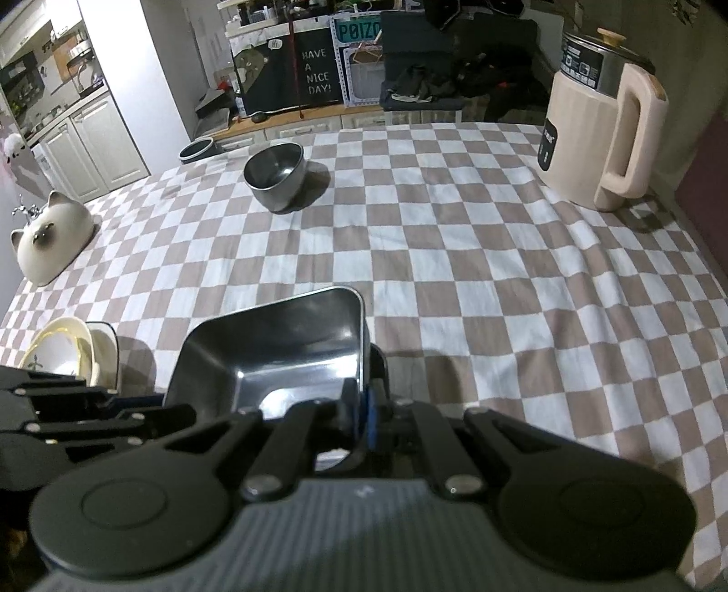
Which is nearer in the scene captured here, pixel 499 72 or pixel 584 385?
pixel 584 385

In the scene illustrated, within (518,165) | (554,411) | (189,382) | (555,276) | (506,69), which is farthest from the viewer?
(506,69)

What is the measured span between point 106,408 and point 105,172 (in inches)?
105.30

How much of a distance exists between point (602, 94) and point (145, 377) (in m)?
0.543

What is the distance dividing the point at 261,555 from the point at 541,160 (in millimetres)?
467

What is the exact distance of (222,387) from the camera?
0.637 feet

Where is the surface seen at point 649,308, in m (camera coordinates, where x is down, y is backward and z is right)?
(0.001, -0.251, 0.289)

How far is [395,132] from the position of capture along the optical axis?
1.541 ft

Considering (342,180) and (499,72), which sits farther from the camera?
(499,72)

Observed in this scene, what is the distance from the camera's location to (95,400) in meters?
0.131

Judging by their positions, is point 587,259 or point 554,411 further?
point 587,259

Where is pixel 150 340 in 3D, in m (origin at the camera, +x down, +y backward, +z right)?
(0.033, -0.294, -0.221)

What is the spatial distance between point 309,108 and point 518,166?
177.8 cm

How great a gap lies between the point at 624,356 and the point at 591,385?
0.170ft

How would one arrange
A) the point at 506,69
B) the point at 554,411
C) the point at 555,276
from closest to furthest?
1. the point at 554,411
2. the point at 555,276
3. the point at 506,69

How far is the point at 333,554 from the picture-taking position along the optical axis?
0.037 m

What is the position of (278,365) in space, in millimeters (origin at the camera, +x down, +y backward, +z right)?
(35, -199, -53)

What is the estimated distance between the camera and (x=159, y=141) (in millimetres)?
1701

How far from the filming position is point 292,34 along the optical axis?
1.355 meters

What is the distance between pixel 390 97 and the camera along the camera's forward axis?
134.5cm

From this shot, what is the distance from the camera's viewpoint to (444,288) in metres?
0.291

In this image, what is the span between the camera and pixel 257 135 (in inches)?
70.89
